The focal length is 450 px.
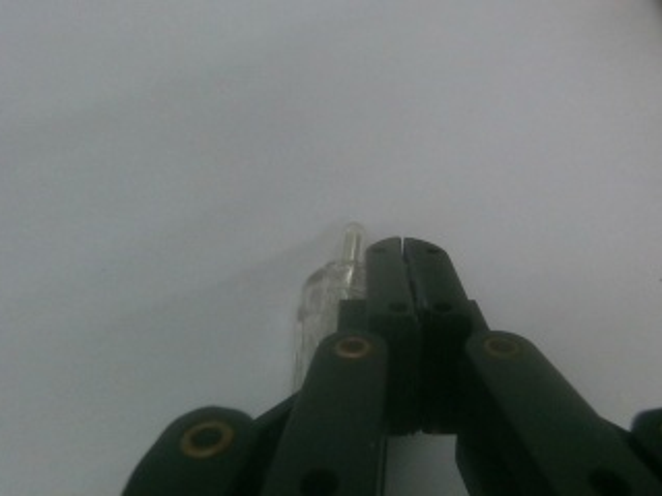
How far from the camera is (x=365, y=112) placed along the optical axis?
0.131m

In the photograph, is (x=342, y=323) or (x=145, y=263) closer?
(x=342, y=323)

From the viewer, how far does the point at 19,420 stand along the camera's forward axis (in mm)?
95

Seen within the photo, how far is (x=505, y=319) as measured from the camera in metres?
0.111

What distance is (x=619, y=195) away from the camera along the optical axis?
0.417 feet

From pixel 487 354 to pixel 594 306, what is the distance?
0.065 m

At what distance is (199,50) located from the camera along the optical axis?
0.443 feet

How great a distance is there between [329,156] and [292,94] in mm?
23

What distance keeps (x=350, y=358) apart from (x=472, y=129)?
0.304 feet

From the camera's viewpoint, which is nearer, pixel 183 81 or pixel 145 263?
pixel 145 263

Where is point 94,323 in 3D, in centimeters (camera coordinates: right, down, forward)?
(-5.3, 1.7, 10.3)

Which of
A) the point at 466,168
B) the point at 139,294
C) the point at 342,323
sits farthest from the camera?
the point at 466,168

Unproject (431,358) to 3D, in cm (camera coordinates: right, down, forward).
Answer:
(1.7, 1.9, 7.5)

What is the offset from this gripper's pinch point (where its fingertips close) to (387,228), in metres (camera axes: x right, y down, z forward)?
(-0.002, -0.012, 0.006)

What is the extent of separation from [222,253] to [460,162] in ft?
0.232

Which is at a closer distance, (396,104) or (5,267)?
(5,267)

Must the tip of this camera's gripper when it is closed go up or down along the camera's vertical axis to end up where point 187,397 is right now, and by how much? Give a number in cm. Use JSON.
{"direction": "down", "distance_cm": 2.6}

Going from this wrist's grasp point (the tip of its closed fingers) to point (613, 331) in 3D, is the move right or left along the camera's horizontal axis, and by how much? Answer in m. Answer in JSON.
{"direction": "right", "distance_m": 0.056}

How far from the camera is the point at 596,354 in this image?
0.109 m

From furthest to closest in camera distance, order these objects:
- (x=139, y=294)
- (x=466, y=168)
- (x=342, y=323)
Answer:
(x=466, y=168) > (x=139, y=294) > (x=342, y=323)

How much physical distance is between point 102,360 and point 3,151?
6.2 centimetres

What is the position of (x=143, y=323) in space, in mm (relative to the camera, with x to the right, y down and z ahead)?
(-42, 17, 104)

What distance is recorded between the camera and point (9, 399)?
97 millimetres

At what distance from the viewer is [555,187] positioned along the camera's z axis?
0.127 meters

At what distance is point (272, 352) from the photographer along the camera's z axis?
10.4cm

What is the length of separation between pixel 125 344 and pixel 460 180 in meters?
0.095

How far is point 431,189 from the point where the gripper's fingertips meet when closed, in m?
0.028
